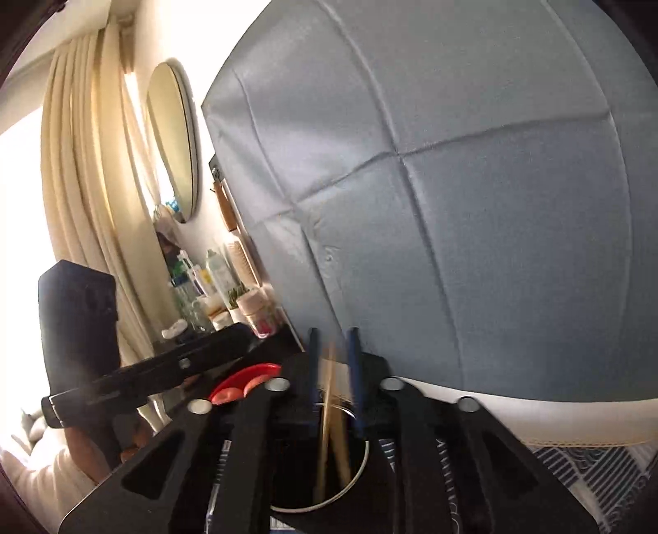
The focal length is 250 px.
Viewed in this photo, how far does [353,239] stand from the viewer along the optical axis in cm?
30.4

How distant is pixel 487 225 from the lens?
0.183 m

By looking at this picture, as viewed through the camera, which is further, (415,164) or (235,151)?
(235,151)

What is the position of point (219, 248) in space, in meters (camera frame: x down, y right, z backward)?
(-0.068, -0.299, -0.658)

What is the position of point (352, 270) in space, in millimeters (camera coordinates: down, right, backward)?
(-3, 33, -333)

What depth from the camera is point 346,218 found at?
297 millimetres

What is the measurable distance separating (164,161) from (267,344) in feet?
3.221

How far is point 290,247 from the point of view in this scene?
41.6 cm

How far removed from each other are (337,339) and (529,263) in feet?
1.127

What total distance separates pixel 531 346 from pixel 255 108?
18.65 inches

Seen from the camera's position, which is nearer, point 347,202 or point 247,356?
point 347,202

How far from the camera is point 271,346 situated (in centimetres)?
54.5

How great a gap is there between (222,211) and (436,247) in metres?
0.441

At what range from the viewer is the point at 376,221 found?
0.877ft

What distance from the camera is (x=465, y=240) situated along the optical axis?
20.4cm

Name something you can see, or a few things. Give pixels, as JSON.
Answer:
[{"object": "cream curtain", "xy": [82, 197]}, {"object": "oval mirror", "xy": [172, 139]}]

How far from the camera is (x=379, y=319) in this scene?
340 mm

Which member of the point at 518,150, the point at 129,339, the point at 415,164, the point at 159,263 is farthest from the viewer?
the point at 159,263
